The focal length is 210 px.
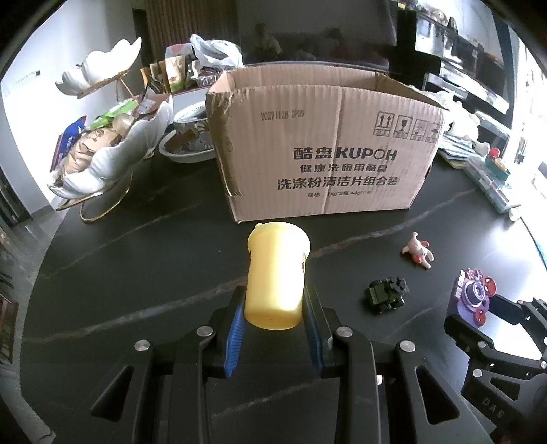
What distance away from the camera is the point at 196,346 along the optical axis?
0.07m

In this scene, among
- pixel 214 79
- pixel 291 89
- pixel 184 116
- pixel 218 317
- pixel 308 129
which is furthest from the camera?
pixel 214 79

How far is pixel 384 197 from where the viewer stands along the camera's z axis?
0.22 m

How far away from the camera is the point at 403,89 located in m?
0.18

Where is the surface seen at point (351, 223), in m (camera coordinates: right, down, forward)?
(0.091, -0.017, 0.237)

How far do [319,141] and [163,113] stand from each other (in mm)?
247

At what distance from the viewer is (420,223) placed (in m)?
0.23

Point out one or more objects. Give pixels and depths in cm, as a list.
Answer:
- yellow cup [276, 273]: 10.9 cm
- cardboard box [324, 150]: 17.0 cm

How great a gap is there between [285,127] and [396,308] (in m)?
0.19

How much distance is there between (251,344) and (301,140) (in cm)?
17.7

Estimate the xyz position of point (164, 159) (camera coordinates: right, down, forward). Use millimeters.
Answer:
(-223, -160, 368)

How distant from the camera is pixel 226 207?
0.27 m

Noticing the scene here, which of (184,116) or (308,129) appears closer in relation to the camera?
(308,129)

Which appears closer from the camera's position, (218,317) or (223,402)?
(218,317)

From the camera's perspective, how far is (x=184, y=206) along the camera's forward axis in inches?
10.75

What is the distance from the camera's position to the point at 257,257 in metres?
0.12

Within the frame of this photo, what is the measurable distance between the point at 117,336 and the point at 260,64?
160.7 cm

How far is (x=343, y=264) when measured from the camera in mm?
205
